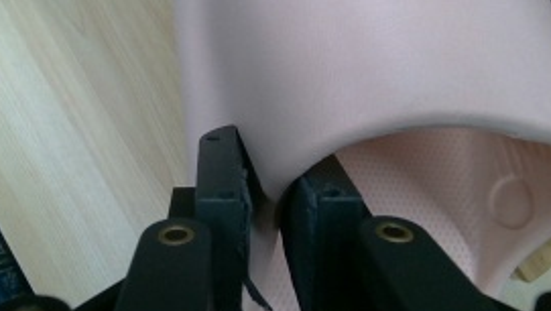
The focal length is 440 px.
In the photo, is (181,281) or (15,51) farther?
(15,51)

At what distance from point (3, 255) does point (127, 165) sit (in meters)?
0.11

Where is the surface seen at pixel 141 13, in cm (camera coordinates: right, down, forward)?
(-10.4, -11.0, 32.6)

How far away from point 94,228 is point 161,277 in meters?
0.28

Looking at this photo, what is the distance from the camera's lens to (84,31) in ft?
1.05

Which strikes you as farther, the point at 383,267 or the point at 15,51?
the point at 15,51

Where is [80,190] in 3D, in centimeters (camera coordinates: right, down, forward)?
(-14.3, 2.6, 31.1)

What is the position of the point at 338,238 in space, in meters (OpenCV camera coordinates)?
(0.010, 0.014, 0.078)

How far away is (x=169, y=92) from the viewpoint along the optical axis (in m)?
0.33

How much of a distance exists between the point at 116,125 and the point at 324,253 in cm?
27.5

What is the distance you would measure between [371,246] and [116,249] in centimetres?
28.0

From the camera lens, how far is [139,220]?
0.32 meters

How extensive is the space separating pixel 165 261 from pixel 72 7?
12.61 inches

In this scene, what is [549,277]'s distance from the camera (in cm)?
35.5

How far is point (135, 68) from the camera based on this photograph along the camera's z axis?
323mm

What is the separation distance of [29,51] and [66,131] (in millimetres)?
69

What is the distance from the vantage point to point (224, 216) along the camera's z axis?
7.4 cm

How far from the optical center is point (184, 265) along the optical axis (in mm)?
62

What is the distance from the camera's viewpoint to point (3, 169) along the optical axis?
0.30 metres

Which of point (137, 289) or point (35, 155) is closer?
point (137, 289)

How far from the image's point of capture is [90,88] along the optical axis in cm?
31.7
